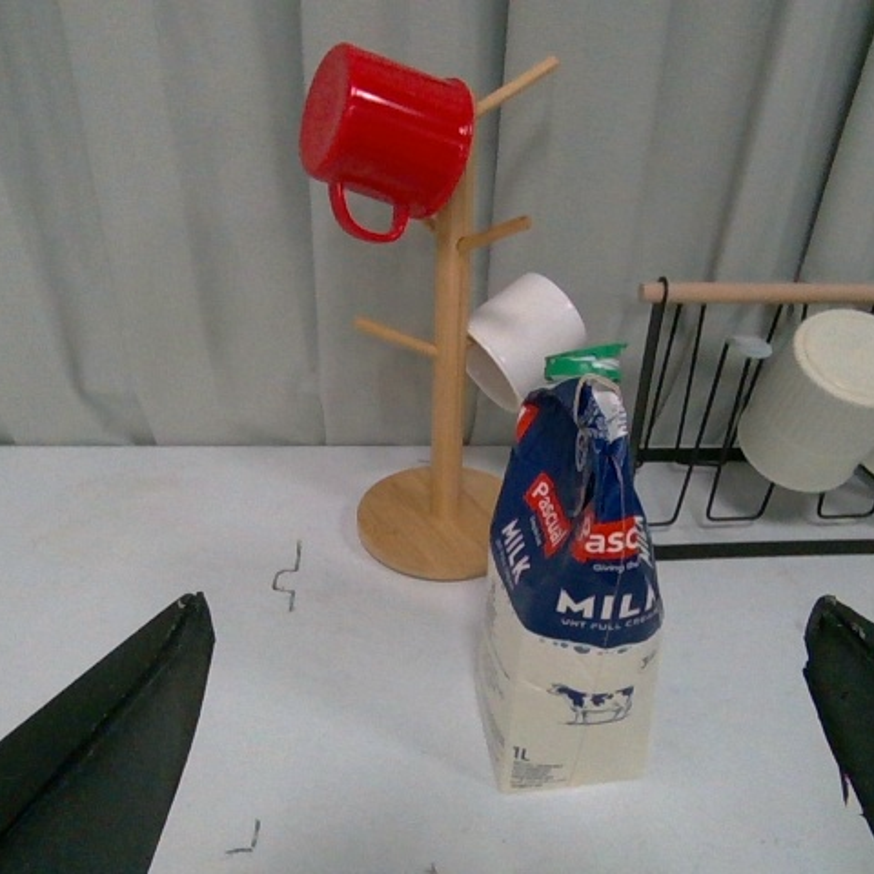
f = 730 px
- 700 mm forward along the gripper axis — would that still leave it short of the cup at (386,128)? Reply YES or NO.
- NO
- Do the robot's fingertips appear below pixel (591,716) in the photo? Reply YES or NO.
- NO.
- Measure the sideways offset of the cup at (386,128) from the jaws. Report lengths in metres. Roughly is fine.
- Should be 0.03 m left.
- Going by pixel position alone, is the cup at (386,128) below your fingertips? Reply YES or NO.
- NO.
